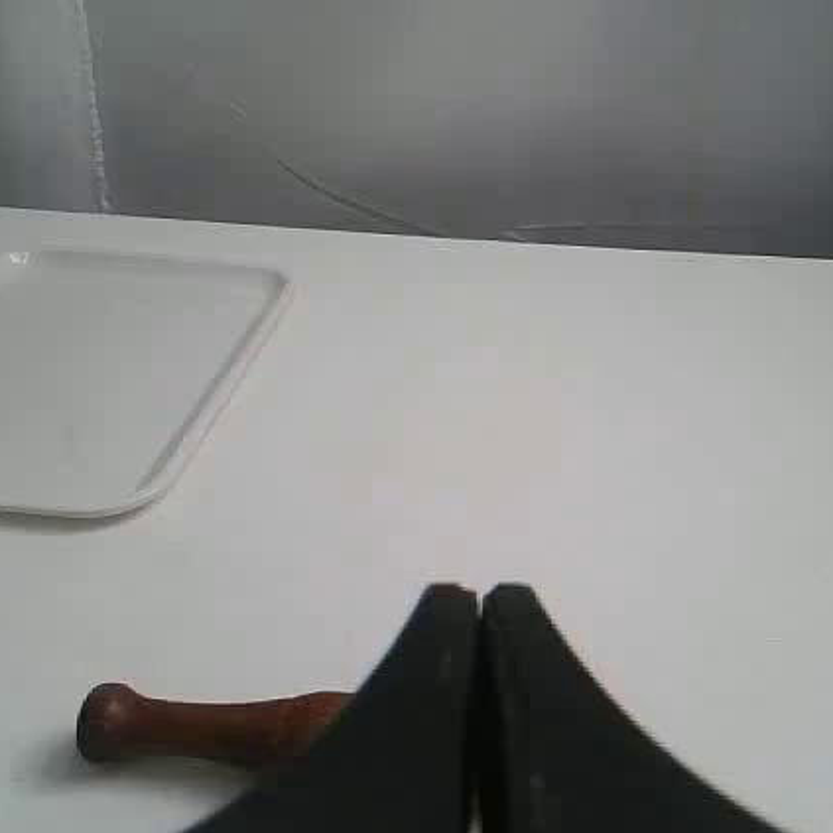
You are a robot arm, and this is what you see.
Is the tray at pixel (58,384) to the gripper's left or to its right?
A) right
B) left
B
would 50 cm of forward travel leave the gripper short of the tray
A) Yes
B) No
B
